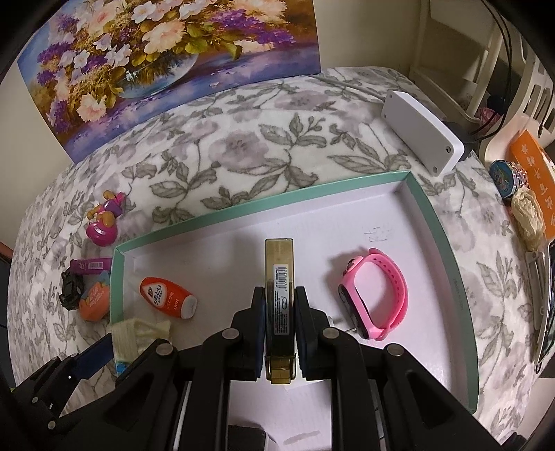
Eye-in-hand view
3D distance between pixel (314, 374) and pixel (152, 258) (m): 0.183
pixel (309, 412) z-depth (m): 0.120
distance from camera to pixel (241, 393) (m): 0.131
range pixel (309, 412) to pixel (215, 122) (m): 0.331
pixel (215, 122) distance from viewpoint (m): 0.248
